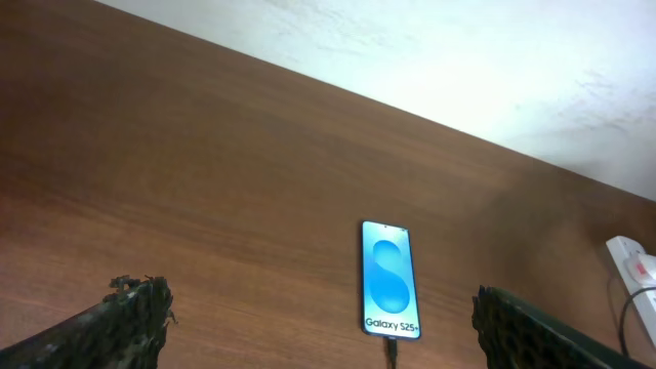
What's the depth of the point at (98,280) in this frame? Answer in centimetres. 34.1 centimetres
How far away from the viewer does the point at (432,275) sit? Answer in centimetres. 47.3 centimetres
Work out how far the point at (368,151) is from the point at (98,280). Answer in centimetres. 43.0 centimetres
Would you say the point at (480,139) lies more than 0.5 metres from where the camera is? Yes
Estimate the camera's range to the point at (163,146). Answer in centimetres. 46.8 centimetres
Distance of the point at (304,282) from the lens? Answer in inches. 16.1 inches
